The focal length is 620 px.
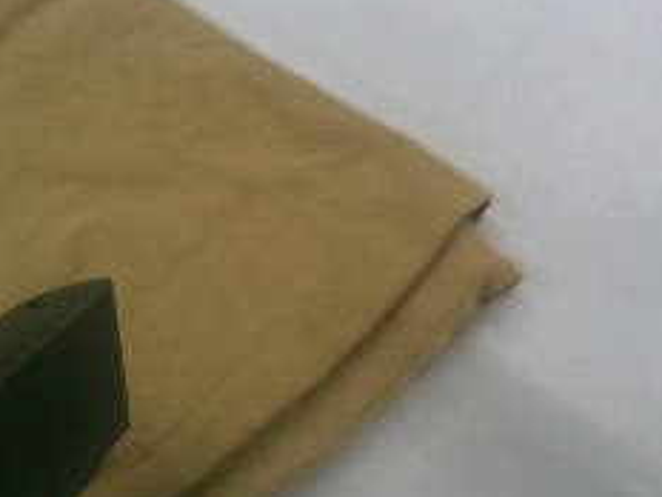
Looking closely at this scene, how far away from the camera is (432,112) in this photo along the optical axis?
0.590 feet

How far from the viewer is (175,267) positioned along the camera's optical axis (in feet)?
0.500

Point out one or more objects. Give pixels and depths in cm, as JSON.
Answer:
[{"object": "folded tan cloth", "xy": [98, 249], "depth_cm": 15.6}]

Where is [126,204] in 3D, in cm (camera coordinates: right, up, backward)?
(-5.1, 1.1, -16.1)

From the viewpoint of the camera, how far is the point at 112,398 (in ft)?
0.284

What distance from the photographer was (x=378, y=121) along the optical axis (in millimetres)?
166

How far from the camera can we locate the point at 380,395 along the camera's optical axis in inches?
5.19

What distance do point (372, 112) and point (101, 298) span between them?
116 millimetres

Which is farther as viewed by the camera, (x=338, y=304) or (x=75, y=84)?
(x=75, y=84)

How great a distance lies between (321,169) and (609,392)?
0.088 metres

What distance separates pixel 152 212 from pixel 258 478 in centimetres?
7.2

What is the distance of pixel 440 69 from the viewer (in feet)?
0.612

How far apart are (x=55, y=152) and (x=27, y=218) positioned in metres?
0.020

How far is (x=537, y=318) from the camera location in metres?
0.148

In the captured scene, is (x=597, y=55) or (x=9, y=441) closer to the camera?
(x=9, y=441)

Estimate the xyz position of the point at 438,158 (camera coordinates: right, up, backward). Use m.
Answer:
(0.028, 0.023, -0.158)

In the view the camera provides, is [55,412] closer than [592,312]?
Yes

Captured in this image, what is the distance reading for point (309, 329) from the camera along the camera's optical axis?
134 millimetres
